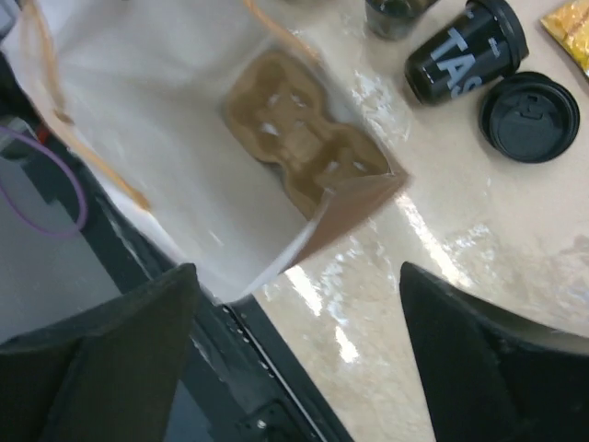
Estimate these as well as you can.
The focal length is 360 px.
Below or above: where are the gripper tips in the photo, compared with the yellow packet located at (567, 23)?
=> The gripper tips appear below the yellow packet located at (567, 23) in the photo.
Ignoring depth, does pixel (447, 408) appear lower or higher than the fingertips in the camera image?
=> In the camera image, pixel (447, 408) appears lower than the fingertips.
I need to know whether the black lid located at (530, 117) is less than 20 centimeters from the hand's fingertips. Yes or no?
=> no
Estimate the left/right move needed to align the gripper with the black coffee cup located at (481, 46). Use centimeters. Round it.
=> 18 centimeters to the right to line up with the black coffee cup located at (481, 46).
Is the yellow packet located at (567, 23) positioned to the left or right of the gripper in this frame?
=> Pretty sure it's right.
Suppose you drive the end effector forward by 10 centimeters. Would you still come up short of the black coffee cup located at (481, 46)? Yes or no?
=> yes
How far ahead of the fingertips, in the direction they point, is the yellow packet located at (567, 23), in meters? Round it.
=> Approx. 0.34 meters.
